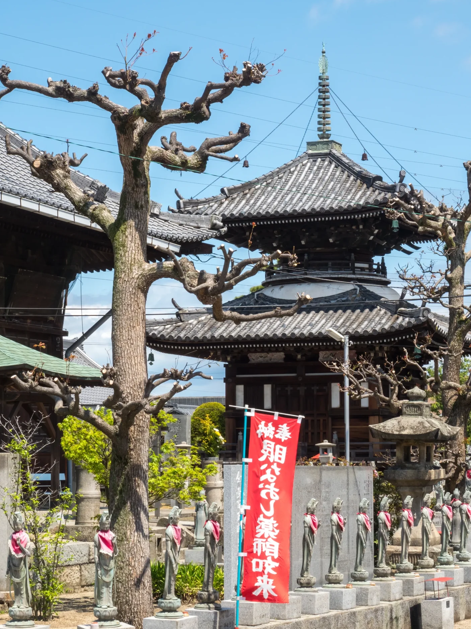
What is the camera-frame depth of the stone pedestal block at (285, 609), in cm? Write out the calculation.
Edges: (269, 607), (301, 607)
Actual span across the view ≈ 36.8 cm
Span in pixels = 301 - 269 = 32 px
Focal length ≈ 1030 px
Distance from the camera = focal length * actual span / span in pixels = 1030 * 36.8 / 32 = 1184.5 cm
